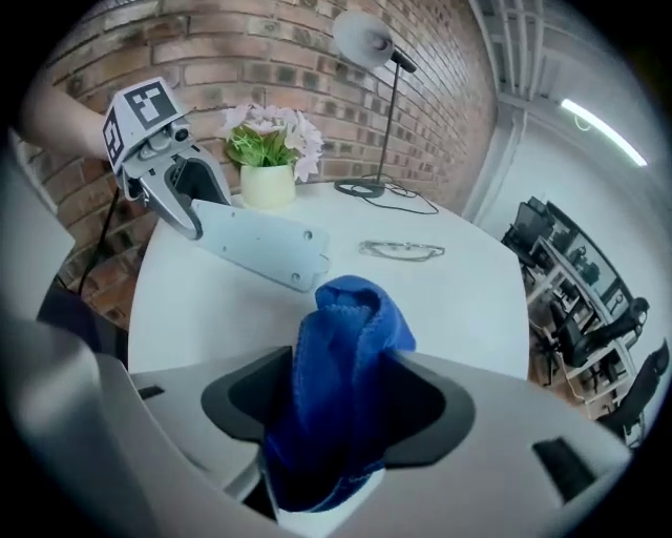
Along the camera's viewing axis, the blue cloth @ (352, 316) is 9.1cm out.
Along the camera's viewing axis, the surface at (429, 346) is 12.1cm out.
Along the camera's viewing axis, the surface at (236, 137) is 20.4cm out.
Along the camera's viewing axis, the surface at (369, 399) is 7.1cm out.
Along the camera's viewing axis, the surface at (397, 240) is 25.4cm out.
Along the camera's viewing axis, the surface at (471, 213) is 253.1cm out.
